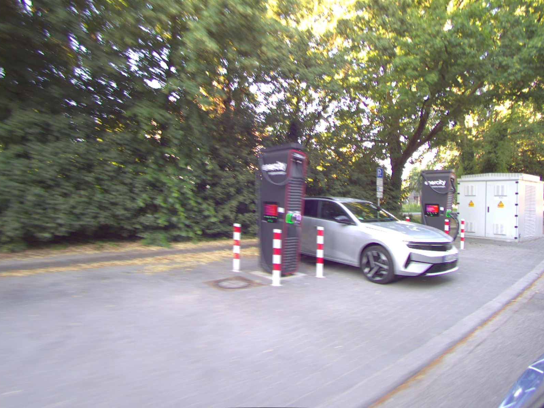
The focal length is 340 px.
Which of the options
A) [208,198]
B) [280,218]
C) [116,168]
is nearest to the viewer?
[280,218]

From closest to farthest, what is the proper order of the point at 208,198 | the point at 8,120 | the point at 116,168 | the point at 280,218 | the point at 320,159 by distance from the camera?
the point at 280,218 → the point at 8,120 → the point at 116,168 → the point at 208,198 → the point at 320,159

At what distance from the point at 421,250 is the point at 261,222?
112 inches

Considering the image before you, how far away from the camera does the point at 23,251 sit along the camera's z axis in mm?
6912

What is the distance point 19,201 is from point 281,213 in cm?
529

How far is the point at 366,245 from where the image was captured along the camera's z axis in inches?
249

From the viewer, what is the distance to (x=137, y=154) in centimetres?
813

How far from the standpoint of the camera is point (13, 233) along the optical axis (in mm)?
6578

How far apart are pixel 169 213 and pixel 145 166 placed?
53.2 inches

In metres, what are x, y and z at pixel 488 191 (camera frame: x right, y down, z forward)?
(8.35, -0.47, 13.12)

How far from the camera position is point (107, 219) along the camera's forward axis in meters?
7.80

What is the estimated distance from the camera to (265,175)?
623 centimetres

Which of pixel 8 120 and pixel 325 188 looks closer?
pixel 8 120

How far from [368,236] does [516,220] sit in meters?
9.55

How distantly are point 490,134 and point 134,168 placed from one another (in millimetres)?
25287

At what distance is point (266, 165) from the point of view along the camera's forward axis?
6.44m

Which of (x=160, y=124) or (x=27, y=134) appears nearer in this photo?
(x=27, y=134)

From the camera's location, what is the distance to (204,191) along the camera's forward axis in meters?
9.54

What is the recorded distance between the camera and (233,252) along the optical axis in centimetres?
836

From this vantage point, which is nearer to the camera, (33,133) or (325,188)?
(33,133)

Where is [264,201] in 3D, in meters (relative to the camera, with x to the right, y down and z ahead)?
(-0.15, -0.06, 6.38)

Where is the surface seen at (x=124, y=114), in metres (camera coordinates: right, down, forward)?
(-3.15, -1.84, 7.14)

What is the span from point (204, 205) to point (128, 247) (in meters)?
2.18
